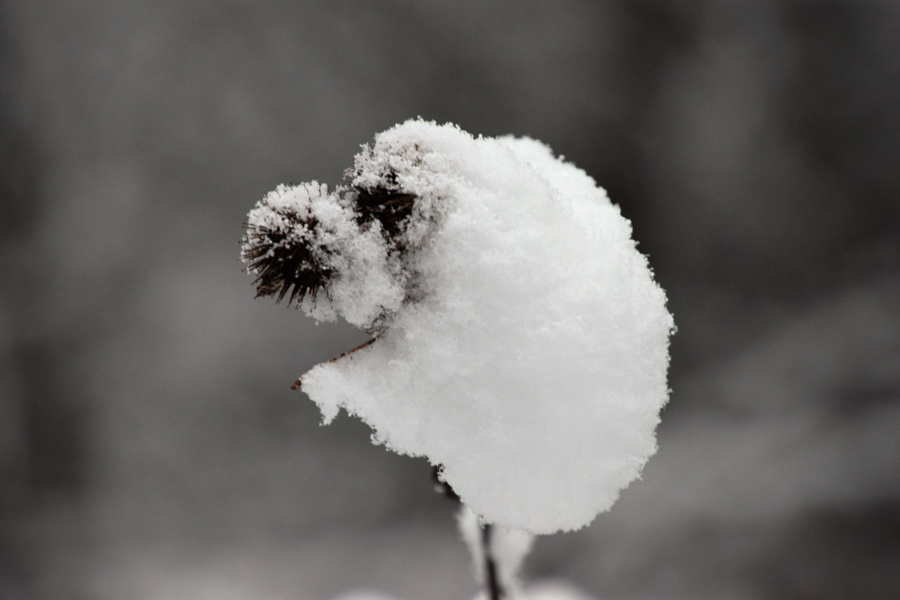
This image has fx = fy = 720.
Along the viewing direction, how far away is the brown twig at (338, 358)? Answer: 0.150 m.
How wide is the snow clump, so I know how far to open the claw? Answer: 0.066 m.
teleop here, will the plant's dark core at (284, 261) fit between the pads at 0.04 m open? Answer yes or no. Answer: Yes.
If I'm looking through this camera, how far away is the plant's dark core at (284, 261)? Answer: 0.131 m.
